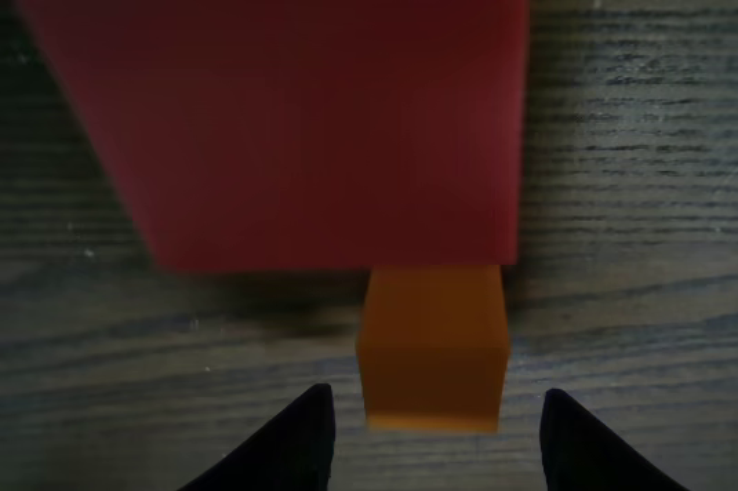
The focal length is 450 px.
How far into the scene is the orange cube, counting from the camera?
a. 7.2 centimeters b. 3.9 centimeters

a. 7.2 centimeters

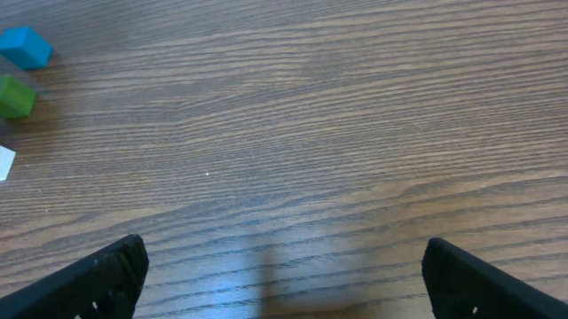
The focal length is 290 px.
How far into the scene is the green cube at (13, 96), counting from the camera?
a. 14.4 centimeters b. 25.0 centimeters

b. 25.0 centimeters

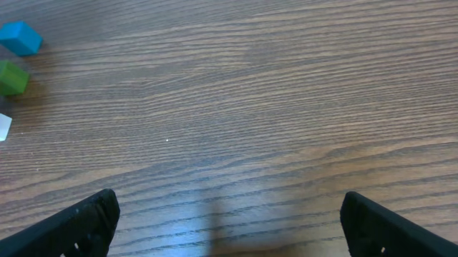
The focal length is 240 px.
How far into the scene is the green cube at (11, 77), counting from the camera?
a. 65.2 centimeters b. 40.4 centimeters c. 15.5 centimeters d. 25.0 centimeters

d. 25.0 centimeters

